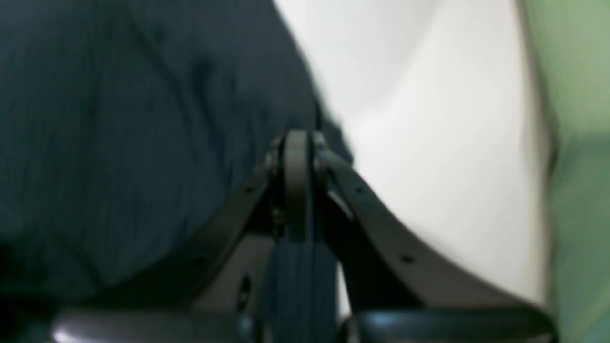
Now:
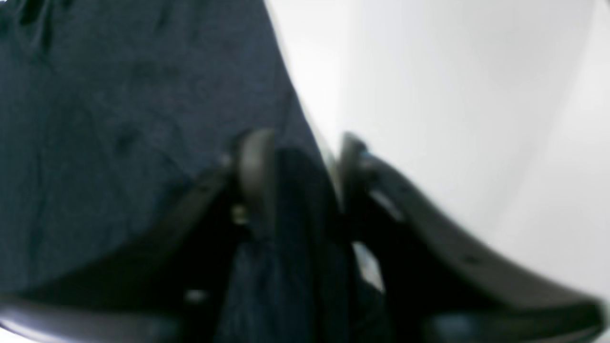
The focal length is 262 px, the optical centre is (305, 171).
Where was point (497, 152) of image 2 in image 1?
[393, 53]
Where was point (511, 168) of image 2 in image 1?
[401, 62]
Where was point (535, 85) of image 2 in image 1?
[412, 18]
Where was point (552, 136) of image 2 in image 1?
[422, 44]
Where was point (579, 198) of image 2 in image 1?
[437, 76]
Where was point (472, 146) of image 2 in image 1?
[379, 51]
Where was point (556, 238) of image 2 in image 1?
[426, 96]
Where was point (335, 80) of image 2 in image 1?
[299, 16]
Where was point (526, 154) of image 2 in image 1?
[408, 54]
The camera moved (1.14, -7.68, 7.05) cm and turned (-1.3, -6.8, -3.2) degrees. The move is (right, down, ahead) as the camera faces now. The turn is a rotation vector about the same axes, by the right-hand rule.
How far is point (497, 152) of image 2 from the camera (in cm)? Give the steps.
Same point in image 1: (393, 53)
Lens distortion: small
Corrected for the turn = (393, 53) rotated by (1.3, 6.8, 3.2) degrees = (438, 46)
Shift in y = 46 − 152 = -106 px
Pixels from centre = 46 − 171 = -125 px
Depth = (focal length × move down − pixels from centre × move ahead) / shift = (262 × (-7.68) − (-125) × 7.05) / (-106) = (-2012.16 − (-881.25)) / (-106) = -1130.91 / (-106) = 10.7 cm
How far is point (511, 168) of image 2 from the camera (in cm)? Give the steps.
Same point in image 1: (401, 62)
Lens distortion: small
Corrected for the turn = (401, 62) rotated by (1.3, 6.8, 3.2) degrees = (446, 56)
Shift in y = 56 − 168 = -112 px
Pixels from centre = 56 − 171 = -115 px
Depth = (focal length × move down − pixels from centre × move ahead) / shift = (262 × (-7.68) − (-115) × 7.05) / (-112) = (-2012.16 − (-810.75)) / (-112) = -1201.41 / (-112) = 10.7 cm
